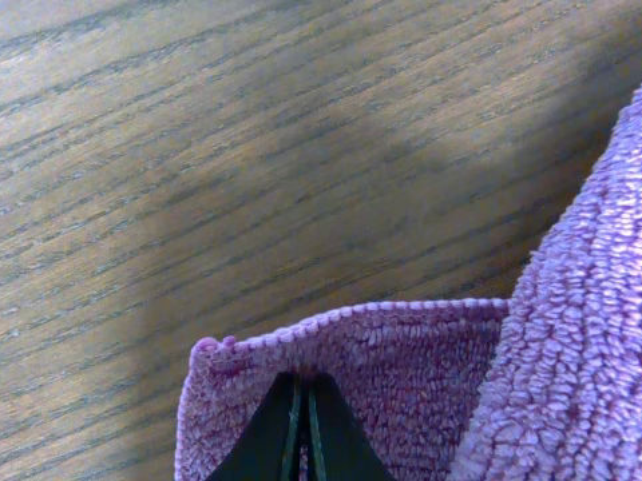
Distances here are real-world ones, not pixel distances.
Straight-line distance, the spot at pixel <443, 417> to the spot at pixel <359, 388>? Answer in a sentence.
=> The distance is about 1.8cm.
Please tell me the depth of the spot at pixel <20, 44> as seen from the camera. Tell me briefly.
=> Roughly 11.0cm from the viewpoint.
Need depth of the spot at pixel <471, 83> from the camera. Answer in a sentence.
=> It's about 10.6cm away.
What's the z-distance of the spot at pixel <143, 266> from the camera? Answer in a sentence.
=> I'd say 10.2cm.
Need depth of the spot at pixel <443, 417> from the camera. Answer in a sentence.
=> The camera is 9.2cm from the spot at pixel <443, 417>.
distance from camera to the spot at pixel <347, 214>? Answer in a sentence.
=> It's roughly 10.3cm from the lens.
